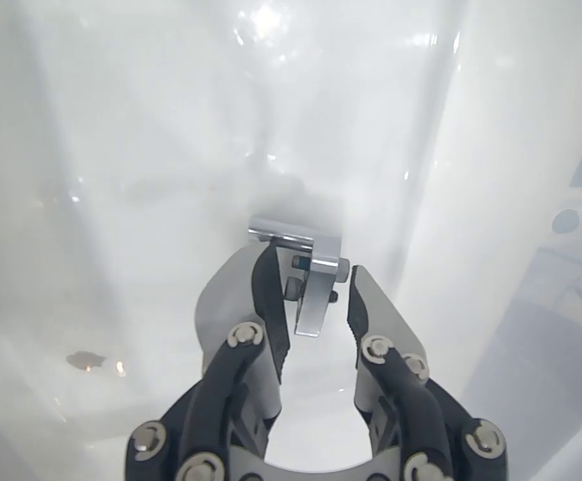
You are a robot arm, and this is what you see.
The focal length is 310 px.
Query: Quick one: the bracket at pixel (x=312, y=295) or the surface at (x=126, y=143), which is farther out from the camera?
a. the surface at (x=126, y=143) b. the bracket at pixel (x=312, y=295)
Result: b
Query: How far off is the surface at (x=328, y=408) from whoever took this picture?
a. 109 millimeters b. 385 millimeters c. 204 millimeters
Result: c
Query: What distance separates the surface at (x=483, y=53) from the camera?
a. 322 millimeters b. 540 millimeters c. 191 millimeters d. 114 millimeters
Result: d
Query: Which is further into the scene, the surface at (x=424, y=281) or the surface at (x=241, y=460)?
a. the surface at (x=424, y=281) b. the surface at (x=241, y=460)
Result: a
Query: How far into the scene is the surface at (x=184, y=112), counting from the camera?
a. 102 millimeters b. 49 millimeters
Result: a
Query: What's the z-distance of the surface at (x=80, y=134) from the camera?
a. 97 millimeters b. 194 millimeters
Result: a
